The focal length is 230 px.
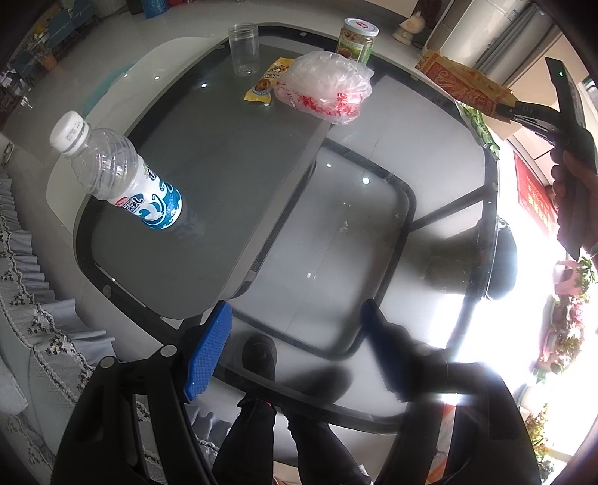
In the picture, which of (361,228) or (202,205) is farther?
(361,228)

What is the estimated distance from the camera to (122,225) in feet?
0.984

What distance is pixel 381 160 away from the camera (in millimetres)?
771

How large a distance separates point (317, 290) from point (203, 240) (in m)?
0.474

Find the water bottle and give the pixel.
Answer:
(120,175)

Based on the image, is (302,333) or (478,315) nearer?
(478,315)

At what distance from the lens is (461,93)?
23.3 cm

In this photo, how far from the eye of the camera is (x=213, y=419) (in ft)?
1.764

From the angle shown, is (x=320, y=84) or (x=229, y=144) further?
(x=229, y=144)

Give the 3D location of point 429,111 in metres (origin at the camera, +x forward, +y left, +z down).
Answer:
(0.422, -0.335, -0.342)

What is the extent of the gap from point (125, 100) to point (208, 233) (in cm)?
44.5

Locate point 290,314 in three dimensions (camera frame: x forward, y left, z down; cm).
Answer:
(69.7, 1.3, 20.5)

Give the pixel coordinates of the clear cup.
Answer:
(244, 49)

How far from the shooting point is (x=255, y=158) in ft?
1.100

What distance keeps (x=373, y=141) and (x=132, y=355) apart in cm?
115.9

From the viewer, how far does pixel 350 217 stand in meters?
0.759

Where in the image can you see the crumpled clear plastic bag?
[325, 88]

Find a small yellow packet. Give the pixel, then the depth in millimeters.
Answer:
(267,80), 290 millimeters

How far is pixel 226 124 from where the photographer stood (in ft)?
1.117

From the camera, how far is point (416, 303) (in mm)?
732

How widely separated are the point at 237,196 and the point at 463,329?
426mm
